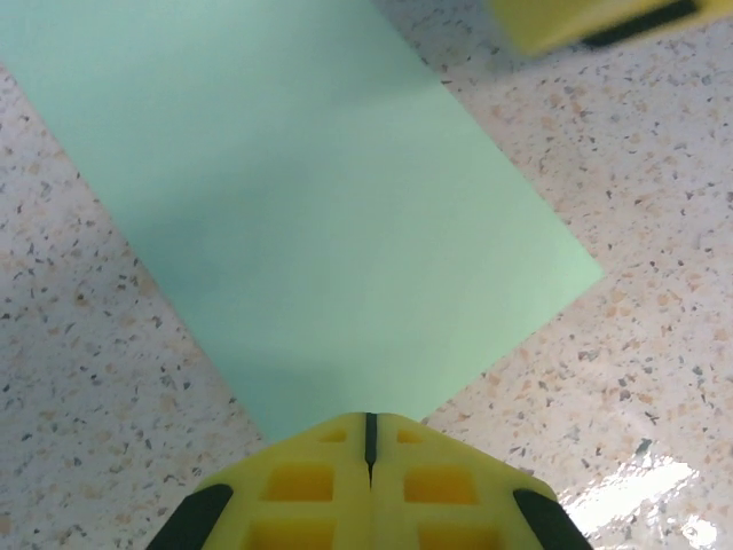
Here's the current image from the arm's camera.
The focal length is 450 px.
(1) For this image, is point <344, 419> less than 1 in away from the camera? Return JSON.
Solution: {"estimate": false}
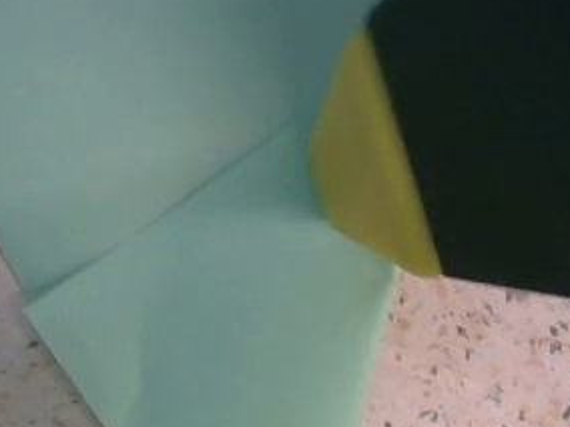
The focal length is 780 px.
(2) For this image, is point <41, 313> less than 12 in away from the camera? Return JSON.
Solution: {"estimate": true}
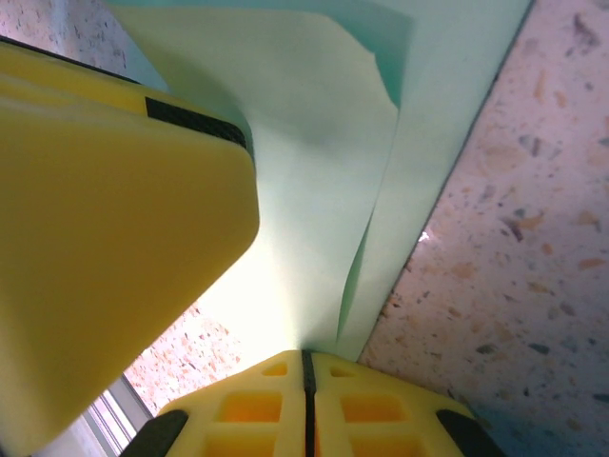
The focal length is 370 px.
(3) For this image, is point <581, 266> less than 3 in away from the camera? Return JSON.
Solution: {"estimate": true}
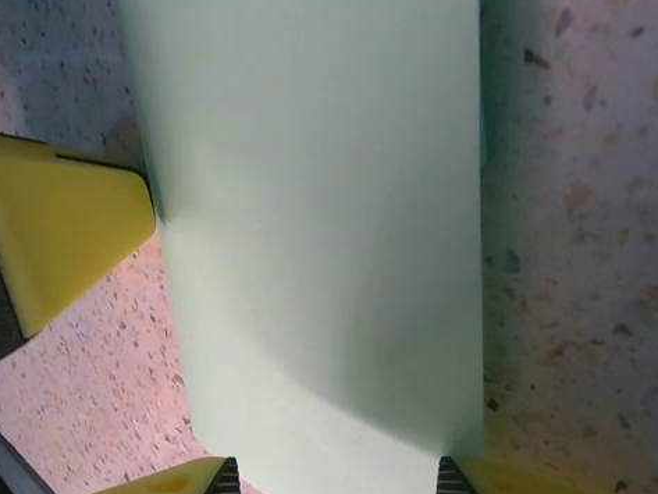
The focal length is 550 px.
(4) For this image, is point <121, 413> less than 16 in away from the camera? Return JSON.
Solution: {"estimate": true}
